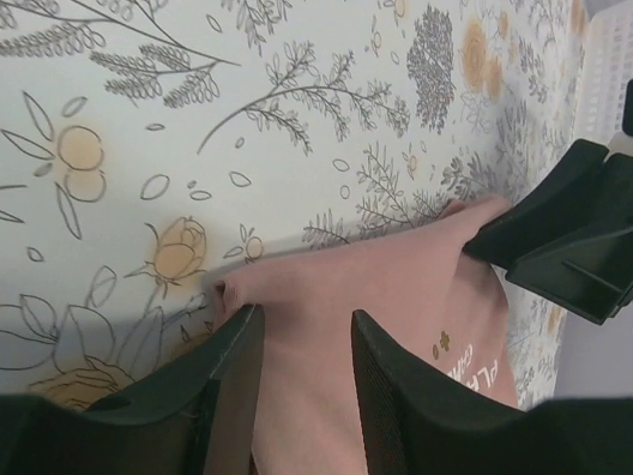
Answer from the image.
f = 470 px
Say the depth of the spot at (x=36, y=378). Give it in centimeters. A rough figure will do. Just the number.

10

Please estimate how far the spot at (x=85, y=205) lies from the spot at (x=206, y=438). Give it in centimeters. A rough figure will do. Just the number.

6

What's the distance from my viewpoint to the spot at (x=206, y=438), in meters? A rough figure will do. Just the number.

0.07

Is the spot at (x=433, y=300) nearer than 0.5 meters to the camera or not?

Yes

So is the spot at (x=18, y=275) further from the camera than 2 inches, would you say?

Yes

